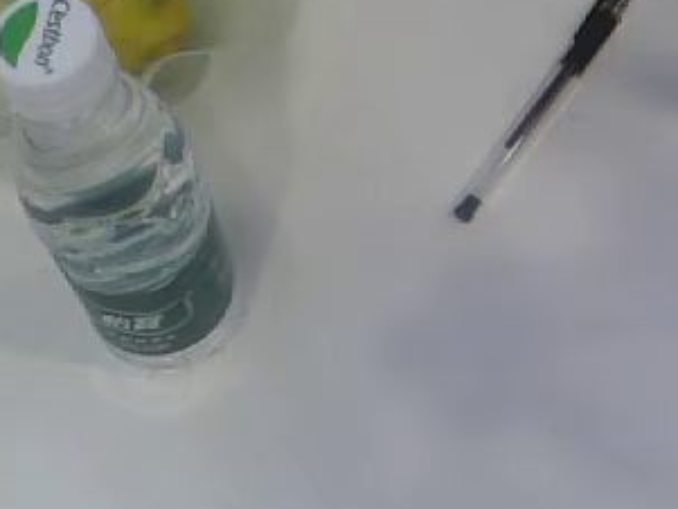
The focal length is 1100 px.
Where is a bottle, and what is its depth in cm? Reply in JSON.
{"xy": [116, 201], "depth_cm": 33.6}
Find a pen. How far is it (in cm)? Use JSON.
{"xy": [607, 14], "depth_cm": 47.6}
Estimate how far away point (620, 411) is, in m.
0.414
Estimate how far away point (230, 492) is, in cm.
42.5
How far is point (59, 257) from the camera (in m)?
0.365
